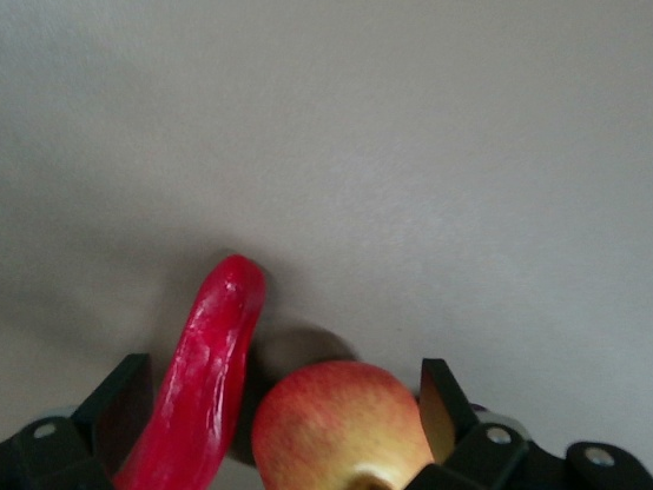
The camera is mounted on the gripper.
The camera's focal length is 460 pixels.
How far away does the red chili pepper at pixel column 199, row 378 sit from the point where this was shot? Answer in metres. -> 0.178 m
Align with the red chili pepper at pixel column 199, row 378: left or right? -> left
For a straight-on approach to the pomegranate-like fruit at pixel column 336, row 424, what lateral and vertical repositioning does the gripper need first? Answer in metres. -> 0.018 m right, 0.018 m down
